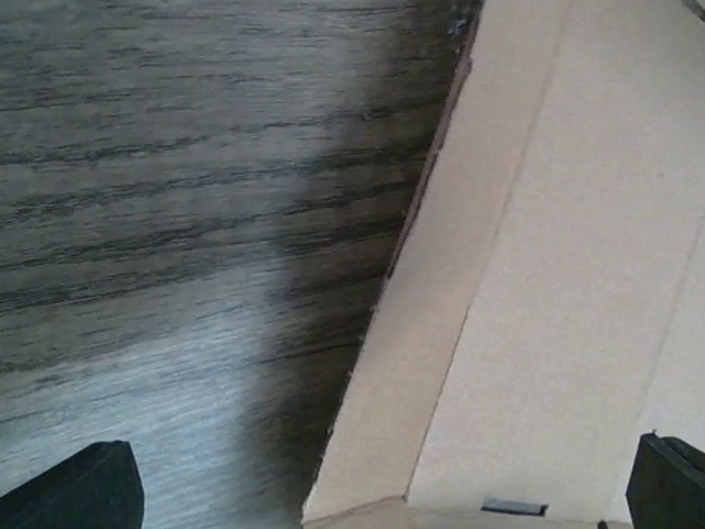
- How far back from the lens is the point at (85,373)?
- I'd say 125 millimeters.
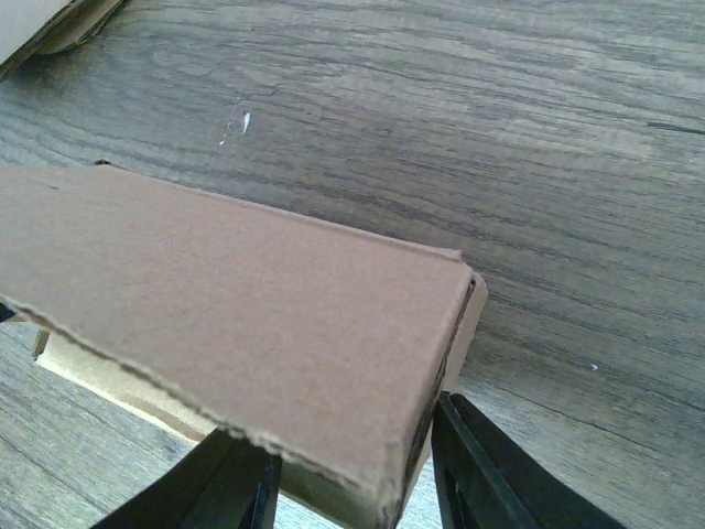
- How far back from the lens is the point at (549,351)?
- I'd say 173 millimeters.
